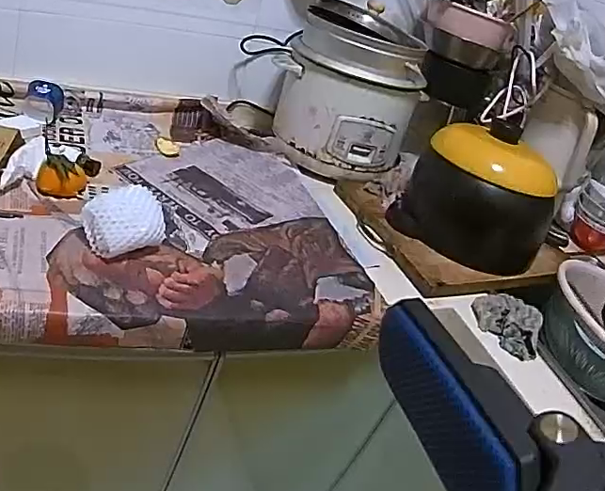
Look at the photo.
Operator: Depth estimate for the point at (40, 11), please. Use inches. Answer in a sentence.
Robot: The estimated depth of the point at (40, 11) from the camera is 33.2 in.
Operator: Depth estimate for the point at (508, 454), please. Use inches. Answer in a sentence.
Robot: The estimated depth of the point at (508, 454) from the camera is 3.1 in.
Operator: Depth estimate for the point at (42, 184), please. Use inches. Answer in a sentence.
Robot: The estimated depth of the point at (42, 184) from the camera is 27.0 in.
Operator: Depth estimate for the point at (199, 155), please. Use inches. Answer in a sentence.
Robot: The estimated depth of the point at (199, 155) from the camera is 37.2 in.
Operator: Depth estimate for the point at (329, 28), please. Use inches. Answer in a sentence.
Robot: The estimated depth of the point at (329, 28) from the camera is 35.0 in.
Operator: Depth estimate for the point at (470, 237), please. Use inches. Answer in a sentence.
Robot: The estimated depth of the point at (470, 237) from the camera is 32.5 in.
